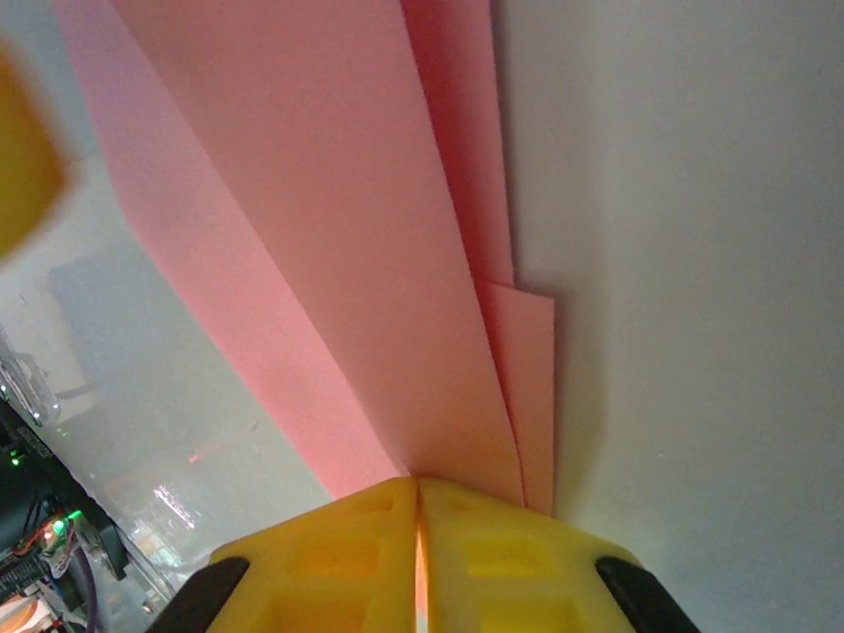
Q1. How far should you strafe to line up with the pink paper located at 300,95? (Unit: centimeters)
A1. Maybe 1.7 centimeters to the left.

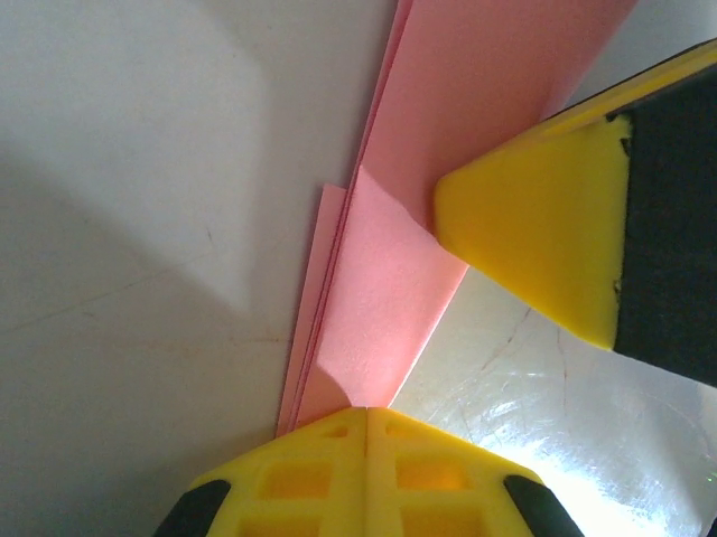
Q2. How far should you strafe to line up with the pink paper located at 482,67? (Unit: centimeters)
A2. Maybe 2.6 centimeters to the right.

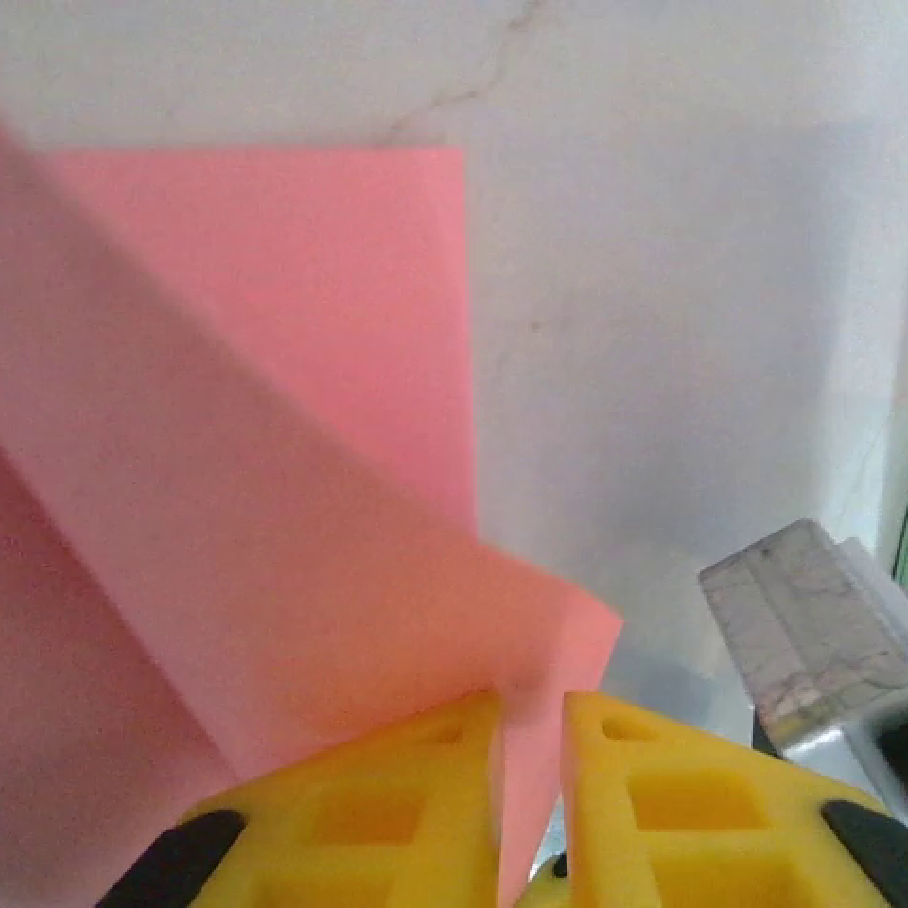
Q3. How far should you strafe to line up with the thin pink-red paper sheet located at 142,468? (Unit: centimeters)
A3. Maybe 4.0 centimeters to the left.

